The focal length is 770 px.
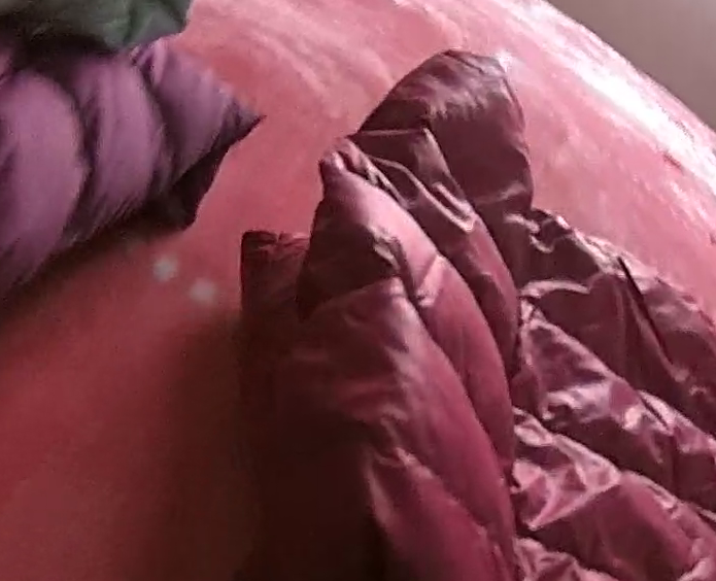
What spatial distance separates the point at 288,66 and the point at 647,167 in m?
0.455

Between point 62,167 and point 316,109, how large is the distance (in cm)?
26.4

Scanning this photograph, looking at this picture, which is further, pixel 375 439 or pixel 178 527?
pixel 178 527

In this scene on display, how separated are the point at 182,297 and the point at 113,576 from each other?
0.410 feet

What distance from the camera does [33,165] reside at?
0.204 metres

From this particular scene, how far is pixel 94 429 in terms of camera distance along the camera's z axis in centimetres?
23.0

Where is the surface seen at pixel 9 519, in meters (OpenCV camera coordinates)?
(-0.098, 0.059, 0.192)

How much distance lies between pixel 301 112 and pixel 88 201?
23.6 cm

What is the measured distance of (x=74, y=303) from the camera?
0.871 ft

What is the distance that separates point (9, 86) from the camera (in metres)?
0.216

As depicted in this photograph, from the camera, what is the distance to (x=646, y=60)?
2164 mm

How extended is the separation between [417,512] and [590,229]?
47.6 centimetres

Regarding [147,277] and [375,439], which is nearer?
[375,439]

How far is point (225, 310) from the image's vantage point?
0.992 feet

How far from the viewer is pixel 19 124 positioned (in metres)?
0.205

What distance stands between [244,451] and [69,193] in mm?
103

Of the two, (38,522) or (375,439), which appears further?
(38,522)

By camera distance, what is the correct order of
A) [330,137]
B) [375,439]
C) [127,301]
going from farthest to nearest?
[330,137], [127,301], [375,439]

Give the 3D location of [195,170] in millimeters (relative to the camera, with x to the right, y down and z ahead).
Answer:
(-69, -52, 321)

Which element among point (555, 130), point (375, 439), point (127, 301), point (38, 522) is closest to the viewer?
point (375, 439)

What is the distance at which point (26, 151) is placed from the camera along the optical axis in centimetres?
20.3

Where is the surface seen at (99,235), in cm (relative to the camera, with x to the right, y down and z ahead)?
(-10.3, -2.5, 29.8)

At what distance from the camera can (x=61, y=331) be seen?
0.830 ft
